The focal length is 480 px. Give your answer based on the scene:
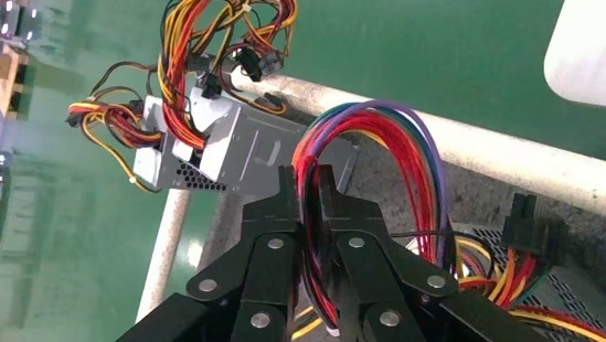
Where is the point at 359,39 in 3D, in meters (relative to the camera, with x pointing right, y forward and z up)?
(0.175, 1.534, 0.417)

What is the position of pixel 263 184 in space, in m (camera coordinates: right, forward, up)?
(-0.034, 0.407, -0.012)

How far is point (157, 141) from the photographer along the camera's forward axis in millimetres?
454

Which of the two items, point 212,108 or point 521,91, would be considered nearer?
point 212,108

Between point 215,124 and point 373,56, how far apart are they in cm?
117.9

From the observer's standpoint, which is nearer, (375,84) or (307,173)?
(307,173)

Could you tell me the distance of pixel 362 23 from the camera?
1.532m

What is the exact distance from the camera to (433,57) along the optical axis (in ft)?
4.398

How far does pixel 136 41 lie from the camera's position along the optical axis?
2.966 m

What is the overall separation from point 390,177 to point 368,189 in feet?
0.087

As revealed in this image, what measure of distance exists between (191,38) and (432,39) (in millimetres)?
1109

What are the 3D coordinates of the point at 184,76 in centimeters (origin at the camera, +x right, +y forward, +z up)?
(-9.2, 36.9, 7.3)

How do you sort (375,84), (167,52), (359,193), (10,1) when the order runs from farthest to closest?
(10,1)
(375,84)
(359,193)
(167,52)

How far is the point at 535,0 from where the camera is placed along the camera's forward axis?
116.5cm

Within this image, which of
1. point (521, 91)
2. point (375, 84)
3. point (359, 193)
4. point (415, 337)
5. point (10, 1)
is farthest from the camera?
point (10, 1)

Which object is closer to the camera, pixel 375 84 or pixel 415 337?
pixel 415 337

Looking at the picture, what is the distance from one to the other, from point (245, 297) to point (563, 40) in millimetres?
558

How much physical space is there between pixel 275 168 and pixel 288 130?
34 millimetres

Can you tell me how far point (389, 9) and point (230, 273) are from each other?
148.0cm

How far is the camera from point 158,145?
45.9 cm

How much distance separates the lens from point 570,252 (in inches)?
12.46

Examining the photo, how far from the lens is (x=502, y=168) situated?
0.286 metres

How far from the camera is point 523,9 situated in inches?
46.48
